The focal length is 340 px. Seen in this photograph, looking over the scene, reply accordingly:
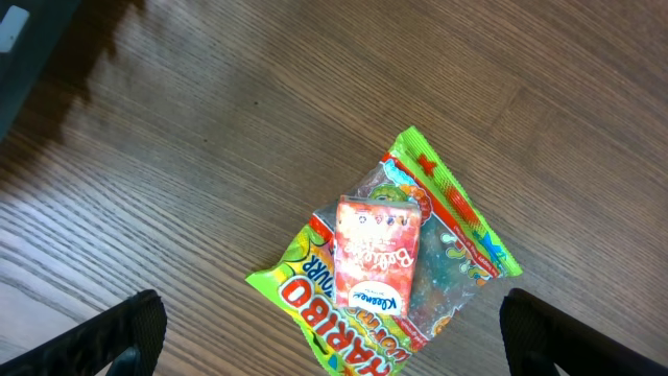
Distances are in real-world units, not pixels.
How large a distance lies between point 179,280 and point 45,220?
0.105 meters

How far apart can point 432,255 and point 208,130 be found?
0.182 metres

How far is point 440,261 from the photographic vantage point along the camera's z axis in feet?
0.773

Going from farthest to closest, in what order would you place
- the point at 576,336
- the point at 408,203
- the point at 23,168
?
the point at 23,168
the point at 408,203
the point at 576,336

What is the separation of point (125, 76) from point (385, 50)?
0.185m

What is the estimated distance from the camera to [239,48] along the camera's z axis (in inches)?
9.36

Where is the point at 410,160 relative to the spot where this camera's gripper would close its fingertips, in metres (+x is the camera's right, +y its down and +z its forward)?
(0.052, -0.053, 0.137)

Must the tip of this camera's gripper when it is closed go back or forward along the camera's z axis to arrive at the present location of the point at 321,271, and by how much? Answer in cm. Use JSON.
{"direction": "forward", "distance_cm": 14.9}

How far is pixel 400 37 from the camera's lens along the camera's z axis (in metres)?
0.245

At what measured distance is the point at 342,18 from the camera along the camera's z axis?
0.787 feet

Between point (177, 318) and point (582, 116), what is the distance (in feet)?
1.165

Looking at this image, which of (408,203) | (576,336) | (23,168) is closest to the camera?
(576,336)

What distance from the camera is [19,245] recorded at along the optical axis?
0.248 metres

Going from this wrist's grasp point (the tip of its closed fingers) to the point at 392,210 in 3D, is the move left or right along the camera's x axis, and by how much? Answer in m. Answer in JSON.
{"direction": "right", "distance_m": 0.036}

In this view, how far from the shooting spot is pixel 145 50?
9.19 inches

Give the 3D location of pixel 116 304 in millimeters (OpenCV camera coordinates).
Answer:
(-170, 90, 260)

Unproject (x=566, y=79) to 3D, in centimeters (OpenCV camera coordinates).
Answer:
(17.7, -8.4, 25.8)

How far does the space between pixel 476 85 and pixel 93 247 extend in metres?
0.312

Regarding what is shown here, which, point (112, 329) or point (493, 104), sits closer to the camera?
point (112, 329)

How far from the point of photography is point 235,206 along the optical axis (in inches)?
10.01

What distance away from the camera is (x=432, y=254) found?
234 millimetres

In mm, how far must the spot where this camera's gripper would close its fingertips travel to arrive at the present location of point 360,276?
124

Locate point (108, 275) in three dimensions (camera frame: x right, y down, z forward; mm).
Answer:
(-174, 66, 256)

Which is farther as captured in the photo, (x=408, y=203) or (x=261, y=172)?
(x=261, y=172)

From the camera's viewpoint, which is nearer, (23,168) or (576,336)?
(576,336)

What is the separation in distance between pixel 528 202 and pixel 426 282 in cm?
11.2

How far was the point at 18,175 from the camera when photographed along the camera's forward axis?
0.789 ft
